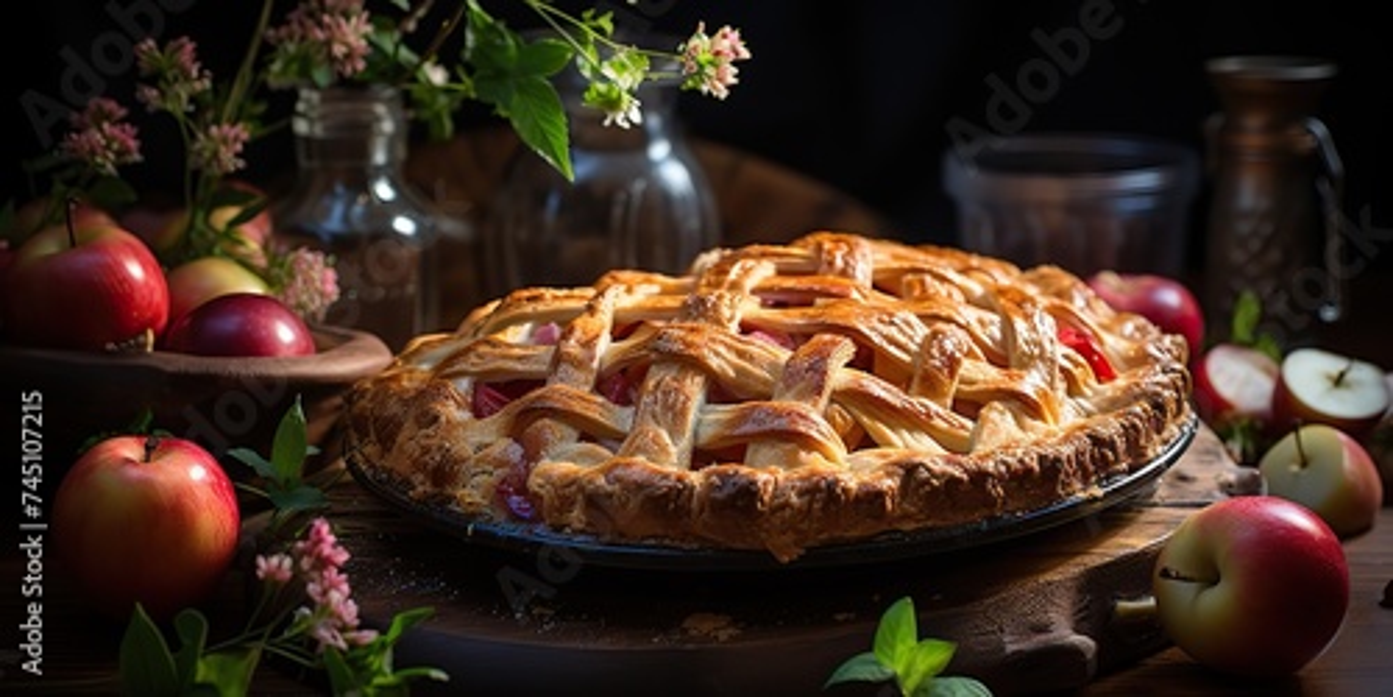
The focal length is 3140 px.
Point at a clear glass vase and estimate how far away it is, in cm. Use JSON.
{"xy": [366, 210], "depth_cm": 141.1}
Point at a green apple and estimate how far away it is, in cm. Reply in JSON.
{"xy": [1327, 478], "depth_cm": 124.1}
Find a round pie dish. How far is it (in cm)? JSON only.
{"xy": [778, 400], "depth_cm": 110.7}
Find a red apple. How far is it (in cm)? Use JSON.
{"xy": [1252, 586], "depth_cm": 108.4}
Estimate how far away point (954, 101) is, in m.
1.808
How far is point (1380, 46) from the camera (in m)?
1.747
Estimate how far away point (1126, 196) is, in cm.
153.5
